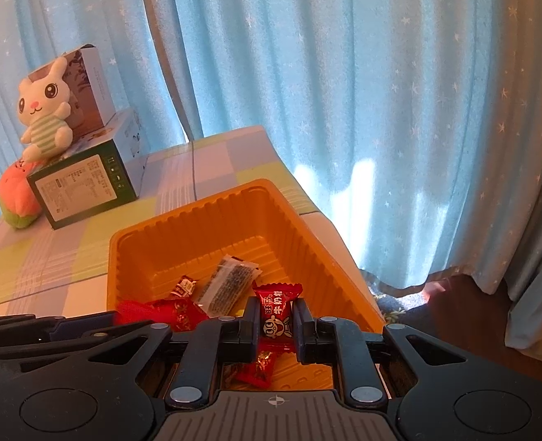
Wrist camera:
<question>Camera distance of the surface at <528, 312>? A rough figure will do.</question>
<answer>0.77 m.</answer>
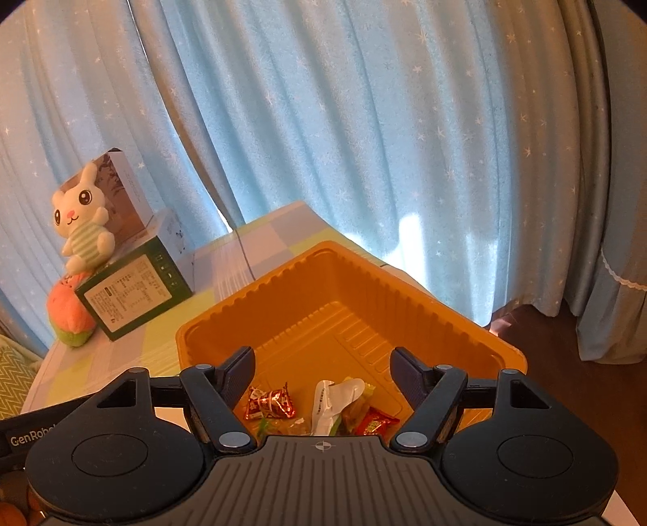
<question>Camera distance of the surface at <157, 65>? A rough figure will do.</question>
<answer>0.48 m.</answer>
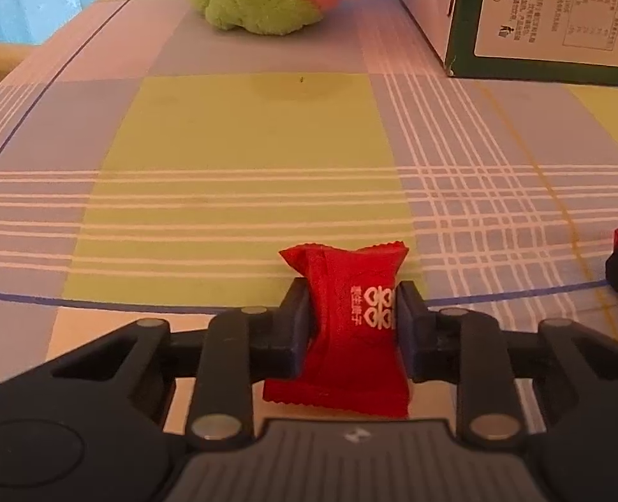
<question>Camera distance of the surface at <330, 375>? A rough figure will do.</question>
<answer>0.14 m.</answer>
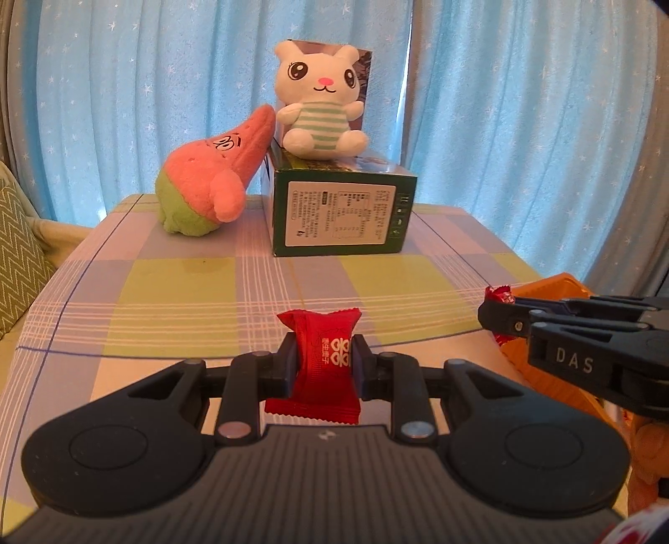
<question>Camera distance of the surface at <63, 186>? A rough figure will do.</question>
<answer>0.80 m.</answer>
